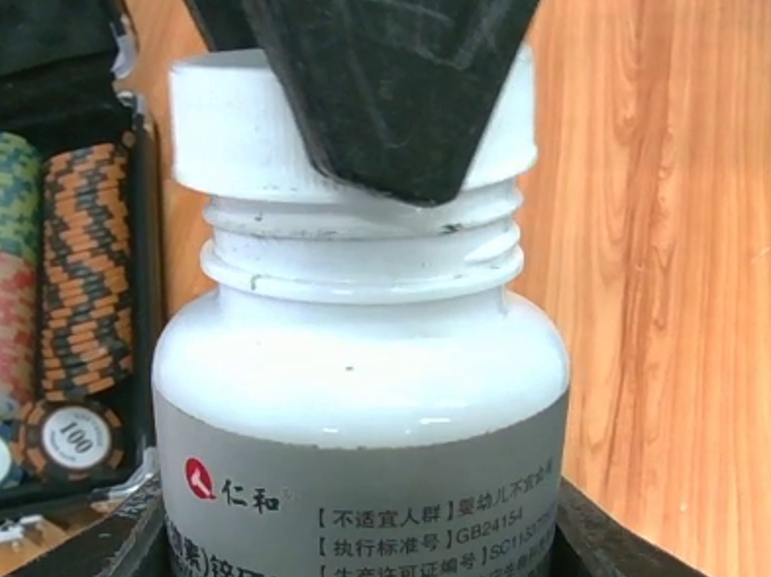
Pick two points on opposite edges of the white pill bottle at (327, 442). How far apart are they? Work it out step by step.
True size ≈ 4.4 cm
Edges: (158, 443), (562, 441)
Apparent size = √((562 - 158)² + (443 - 441)²) = 404 px
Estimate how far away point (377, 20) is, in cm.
6.6
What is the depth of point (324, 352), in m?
0.082
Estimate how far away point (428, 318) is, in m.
0.084
